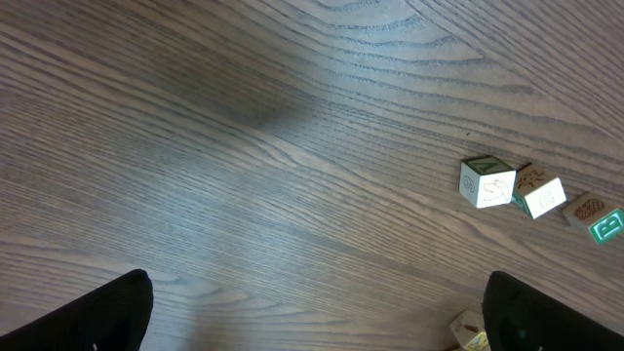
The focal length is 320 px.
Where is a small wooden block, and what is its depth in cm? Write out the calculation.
Pixel: (538, 196)
Edge pixels: (523, 169), (547, 209)
Size in the image = sqrt((547 - 523)**2 + (209 - 169)**2) = 47 px
True size ~ 3.8 cm
Distance = focal length * true size / size in the image = 320 * 3.8 / 47 = 25.9 cm
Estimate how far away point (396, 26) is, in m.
0.218
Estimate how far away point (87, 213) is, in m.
0.252
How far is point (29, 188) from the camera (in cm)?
23.8
